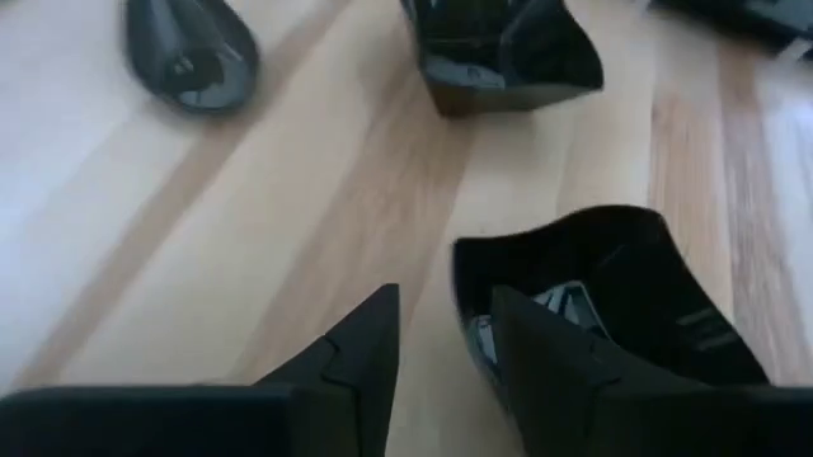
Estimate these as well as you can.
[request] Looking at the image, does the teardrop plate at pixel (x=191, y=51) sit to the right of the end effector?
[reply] no
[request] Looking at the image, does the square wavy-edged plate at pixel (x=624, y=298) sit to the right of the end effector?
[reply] yes
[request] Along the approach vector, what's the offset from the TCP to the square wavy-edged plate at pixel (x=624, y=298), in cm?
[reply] around 3.1 centimeters
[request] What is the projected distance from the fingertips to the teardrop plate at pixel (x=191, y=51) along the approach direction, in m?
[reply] around 0.090 meters
